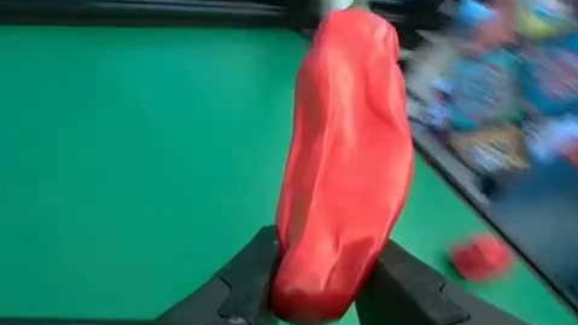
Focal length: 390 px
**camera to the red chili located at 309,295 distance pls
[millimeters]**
roughly 79mm

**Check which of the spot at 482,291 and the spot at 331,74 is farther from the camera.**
the spot at 482,291

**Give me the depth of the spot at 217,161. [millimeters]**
roughly 240mm

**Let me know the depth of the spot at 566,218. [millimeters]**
roughly 493mm

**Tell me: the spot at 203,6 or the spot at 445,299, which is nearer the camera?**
the spot at 445,299

